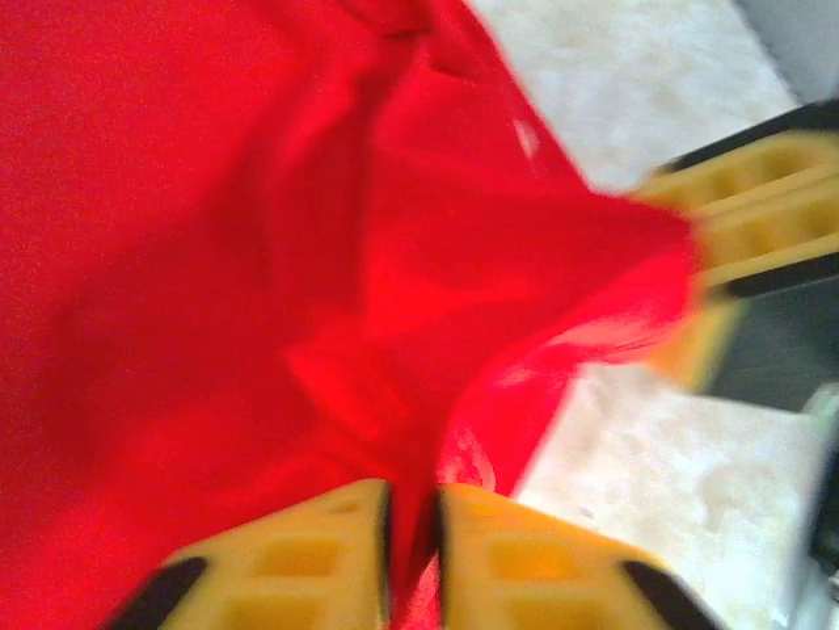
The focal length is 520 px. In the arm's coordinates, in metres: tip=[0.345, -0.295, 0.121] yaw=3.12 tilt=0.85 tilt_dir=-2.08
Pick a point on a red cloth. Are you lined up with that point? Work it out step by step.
Red cloth: at (310, 261)
Spot straight below the gripper: (283, 486)
Gap right in the image: about 0.003 m
Gap up in the image: about 0.080 m
Image right, in the arm's axes = (cos(yaw), sin(yaw)) = (cos(3.12), sin(3.12)) = (-1.000, 0.022)
Image up, in the arm's axes = (-sin(yaw), cos(yaw)) = (-0.022, -1.000)
Move = gap right * image right + gap up * image up = 0.003 * (-1.000, 0.022) + 0.080 * (-0.022, -1.000) = (-0.005, -0.080) m
New position = tip + move = (0.345, -0.295) + (-0.005, -0.080) = (0.340, -0.375) m
Distance to move = sqrt((-0.005)^2 + (-0.080)^2) = 0.080 m
Lined up (within 0.02 m)? 0.080 >= 0.02, so no
